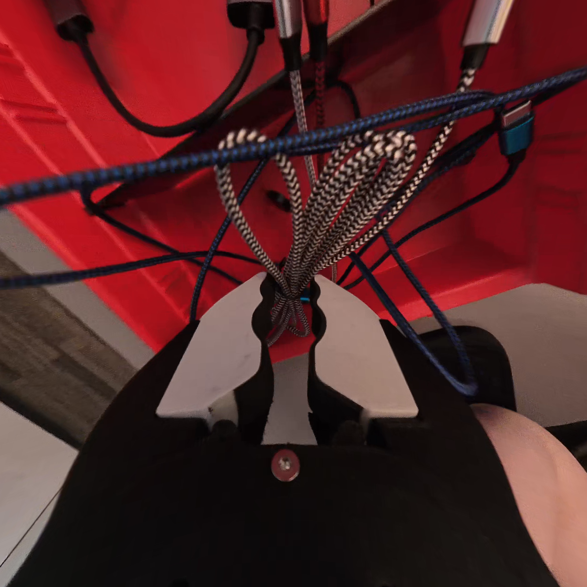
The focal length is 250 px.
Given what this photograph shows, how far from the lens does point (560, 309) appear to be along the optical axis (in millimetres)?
209

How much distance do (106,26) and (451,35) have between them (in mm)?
189

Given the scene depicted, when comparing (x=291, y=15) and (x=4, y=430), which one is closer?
(x=291, y=15)

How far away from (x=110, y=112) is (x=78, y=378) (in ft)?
6.387

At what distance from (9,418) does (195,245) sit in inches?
99.17

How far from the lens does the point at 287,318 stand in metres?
0.158

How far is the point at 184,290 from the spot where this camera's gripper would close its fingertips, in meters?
0.071

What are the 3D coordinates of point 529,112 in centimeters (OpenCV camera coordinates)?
(7.5, -5.8, 7.8)

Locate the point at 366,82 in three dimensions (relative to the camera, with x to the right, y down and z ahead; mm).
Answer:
(43, -124, 145)

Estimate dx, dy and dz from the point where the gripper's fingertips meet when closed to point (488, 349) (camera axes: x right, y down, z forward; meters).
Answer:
(0.174, 0.059, 0.075)

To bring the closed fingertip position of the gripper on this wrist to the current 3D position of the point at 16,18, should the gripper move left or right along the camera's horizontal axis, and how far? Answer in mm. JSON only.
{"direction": "left", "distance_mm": 129}

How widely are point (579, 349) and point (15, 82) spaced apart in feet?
1.405

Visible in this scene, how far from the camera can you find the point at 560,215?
0.111 metres

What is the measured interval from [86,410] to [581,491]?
232.9 cm

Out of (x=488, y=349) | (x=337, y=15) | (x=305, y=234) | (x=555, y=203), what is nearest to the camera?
(x=305, y=234)

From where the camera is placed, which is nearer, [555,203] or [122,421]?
[122,421]

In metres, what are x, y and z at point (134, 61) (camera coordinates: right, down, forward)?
(-0.095, -0.139, 0.147)

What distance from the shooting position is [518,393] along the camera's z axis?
0.261 m

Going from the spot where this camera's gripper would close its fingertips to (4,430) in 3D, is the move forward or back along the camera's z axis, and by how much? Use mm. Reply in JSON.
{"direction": "forward", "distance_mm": 1472}

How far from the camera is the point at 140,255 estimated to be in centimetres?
13.7

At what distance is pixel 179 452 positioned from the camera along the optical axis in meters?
0.055

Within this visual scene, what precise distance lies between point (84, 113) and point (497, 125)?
0.192m

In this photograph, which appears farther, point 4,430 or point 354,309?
point 4,430

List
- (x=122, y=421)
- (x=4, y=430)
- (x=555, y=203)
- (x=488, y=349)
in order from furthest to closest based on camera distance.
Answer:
(x=4, y=430)
(x=488, y=349)
(x=555, y=203)
(x=122, y=421)

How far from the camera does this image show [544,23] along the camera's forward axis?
87mm

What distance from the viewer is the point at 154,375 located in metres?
0.073

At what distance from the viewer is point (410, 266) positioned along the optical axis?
191mm
